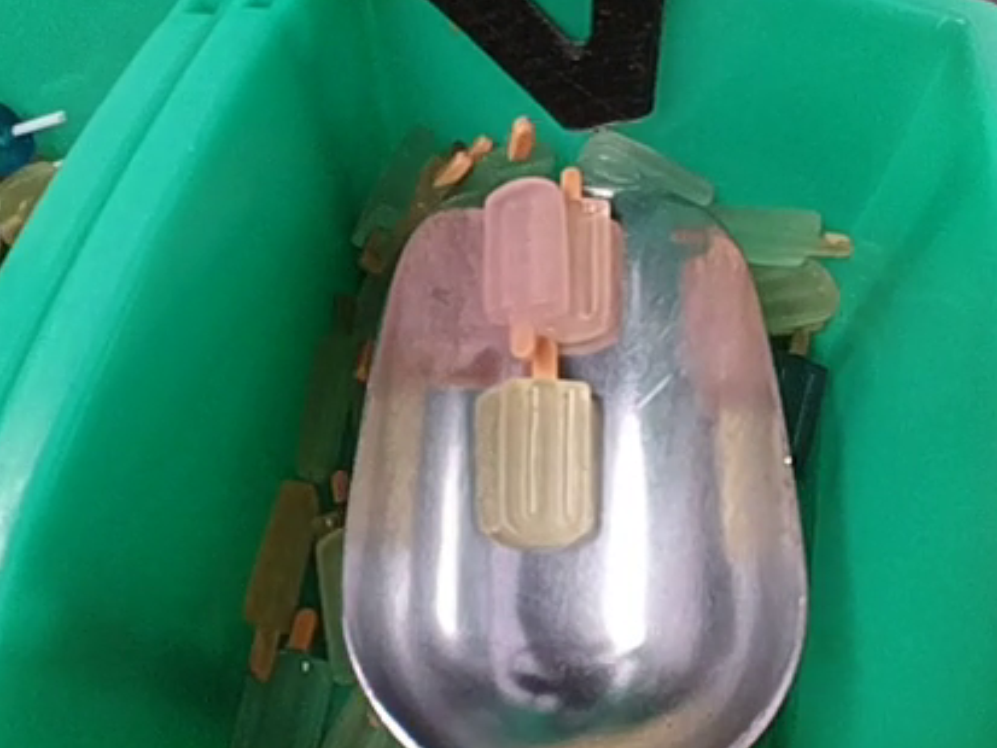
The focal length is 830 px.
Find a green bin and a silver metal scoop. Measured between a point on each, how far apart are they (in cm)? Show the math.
Green bin: pixel (44, 667), depth ≈ 7.3 cm
Silver metal scoop: pixel (575, 684), depth ≈ 8.8 cm
Offset across the image ≈ 5.6 cm
Depth offset = 8.8 − 7.3 = 1.5 cm
Total distance = √(offset across the image² + depth offset²) = √(5.6² + 1.5²) = 5.8 cm
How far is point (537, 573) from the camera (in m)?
0.09
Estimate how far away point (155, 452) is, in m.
0.10
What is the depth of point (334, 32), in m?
0.12
